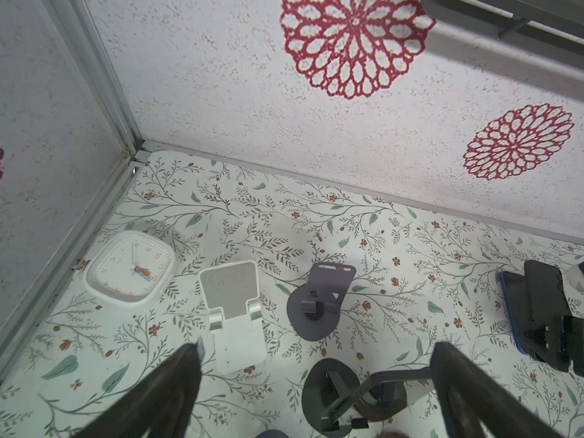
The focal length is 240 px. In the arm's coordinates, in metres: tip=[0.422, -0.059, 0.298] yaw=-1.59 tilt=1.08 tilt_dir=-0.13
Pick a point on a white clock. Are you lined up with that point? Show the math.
White clock: at (127, 276)
Going straight down, the gripper lands at: (280, 383)
Offset right in the picture ≈ -0.215 m
Offset up in the picture ≈ 0.112 m
Picture right, in the arm's axes = (cos(yaw), sin(yaw)) = (cos(-1.59), sin(-1.59)) = (-0.019, -1.000)
Picture up, in the arm's axes = (-sin(yaw), cos(yaw)) = (1.000, -0.019)
Move = offset right · picture right + offset up · picture up = -0.215 · (-0.019, -1.000) + 0.112 · (1.000, -0.019) = (0.116, 0.213) m
New position = tip + move = (0.422, -0.059) + (0.116, 0.213) = (0.538, 0.154) m
Distance to move = √(0.116² + 0.213²) = 0.243 m
Lined up (within 0.02 m)? 0.243 ≥ 0.02, so no
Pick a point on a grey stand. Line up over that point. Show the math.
Grey stand: at (324, 297)
Going straight down, the gripper lands at: (280, 383)
Offset right in the picture ≈ 0.047 m
Offset up in the picture ≈ 0.092 m
Picture right, in the arm's axes = (cos(yaw), sin(yaw)) = (cos(-1.59), sin(-1.59)) = (-0.019, -1.000)
Picture up, in the arm's axes = (-sin(yaw), cos(yaw)) = (1.000, -0.019)
Move = offset right · picture right + offset up · picture up = 0.047 · (-0.019, -1.000) + 0.092 · (1.000, -0.019) = (0.091, -0.049) m
New position = tip + move = (0.422, -0.059) + (0.091, -0.049) = (0.513, -0.108) m
Distance to move = √(0.091² + (-0.049)²) = 0.103 m
Lined up already (within 0.02 m)? 0.103 ≥ 0.02, so no
